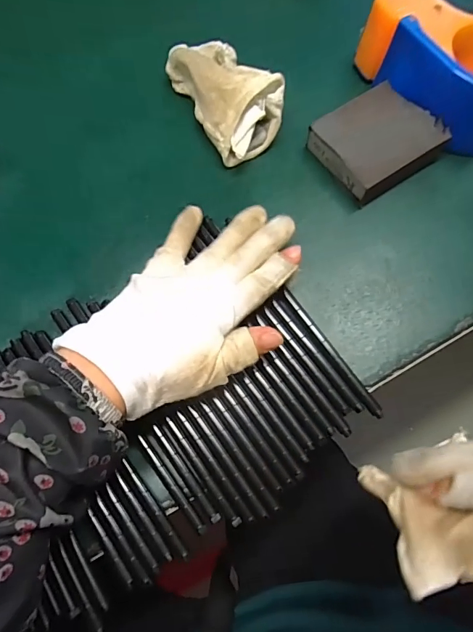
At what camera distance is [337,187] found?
0.331 m

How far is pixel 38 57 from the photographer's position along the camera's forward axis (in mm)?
370

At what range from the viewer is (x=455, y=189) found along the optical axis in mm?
333

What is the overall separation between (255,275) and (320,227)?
0.080 m

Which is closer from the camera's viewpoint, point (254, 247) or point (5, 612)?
point (5, 612)

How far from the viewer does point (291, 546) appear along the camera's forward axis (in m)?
0.442

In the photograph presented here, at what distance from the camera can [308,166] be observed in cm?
33.5

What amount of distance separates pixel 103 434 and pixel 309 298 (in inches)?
6.62

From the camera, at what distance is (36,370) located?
20.5 centimetres

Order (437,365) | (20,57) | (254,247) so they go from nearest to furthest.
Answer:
(254,247) → (20,57) → (437,365)

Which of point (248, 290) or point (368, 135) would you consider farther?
point (368, 135)

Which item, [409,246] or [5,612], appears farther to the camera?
[409,246]

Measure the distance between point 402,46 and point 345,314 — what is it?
0.204 meters

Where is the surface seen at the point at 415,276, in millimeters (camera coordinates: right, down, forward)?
(130, -29, 308)

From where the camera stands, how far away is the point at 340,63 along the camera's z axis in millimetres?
370

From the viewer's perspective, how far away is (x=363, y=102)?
331 millimetres

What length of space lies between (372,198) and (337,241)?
1.77 inches

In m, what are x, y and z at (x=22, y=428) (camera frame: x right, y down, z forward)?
(-0.098, 0.051, 0.193)

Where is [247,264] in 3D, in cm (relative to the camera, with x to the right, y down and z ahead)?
(0.7, -3.5, 28.1)

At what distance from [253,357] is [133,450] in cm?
9.7

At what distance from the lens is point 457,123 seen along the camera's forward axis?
313 mm

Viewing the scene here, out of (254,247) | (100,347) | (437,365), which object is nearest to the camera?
(100,347)

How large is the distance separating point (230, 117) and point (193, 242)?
99 mm
